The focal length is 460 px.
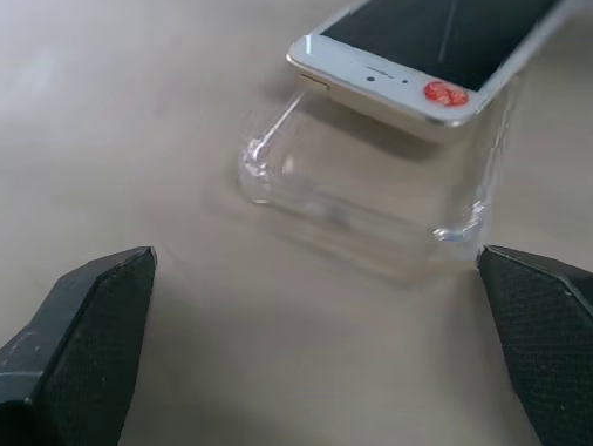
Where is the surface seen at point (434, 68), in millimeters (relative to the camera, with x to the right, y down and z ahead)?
(36, -40, 124)

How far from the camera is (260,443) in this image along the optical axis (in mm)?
80

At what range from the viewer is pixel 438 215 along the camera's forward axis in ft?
0.37

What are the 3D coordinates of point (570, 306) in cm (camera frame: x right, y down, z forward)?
(4.1, 1.3, 7.1)

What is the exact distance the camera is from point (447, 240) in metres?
0.11

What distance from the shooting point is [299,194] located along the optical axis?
11.6 centimetres

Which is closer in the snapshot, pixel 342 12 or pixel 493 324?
pixel 493 324

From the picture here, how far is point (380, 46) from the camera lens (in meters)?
0.13

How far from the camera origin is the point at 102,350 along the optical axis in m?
0.07

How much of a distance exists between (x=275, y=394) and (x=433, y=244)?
1.95 inches

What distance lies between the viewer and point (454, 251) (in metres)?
0.11

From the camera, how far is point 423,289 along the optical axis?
0.10 meters

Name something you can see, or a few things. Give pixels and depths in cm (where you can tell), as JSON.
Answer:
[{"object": "white smartphone", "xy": [428, 44], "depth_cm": 13.3}, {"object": "clear plastic phone case", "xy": [369, 205]}]

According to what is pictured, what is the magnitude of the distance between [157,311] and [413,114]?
75mm

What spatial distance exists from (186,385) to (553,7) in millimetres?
151

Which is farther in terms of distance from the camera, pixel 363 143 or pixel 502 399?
pixel 363 143

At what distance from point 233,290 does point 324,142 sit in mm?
50
